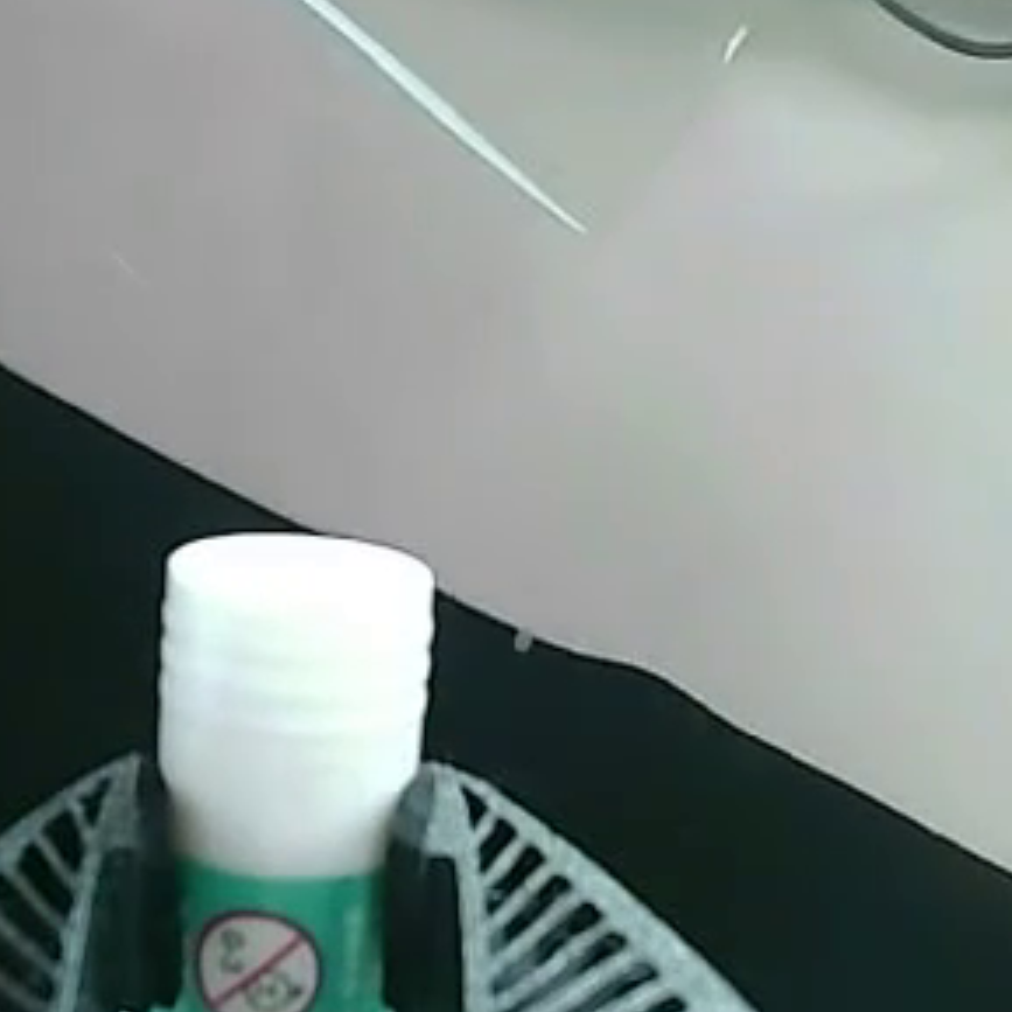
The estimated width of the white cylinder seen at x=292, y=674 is 0.02 meters.
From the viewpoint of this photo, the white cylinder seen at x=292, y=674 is 0.13 meters away.
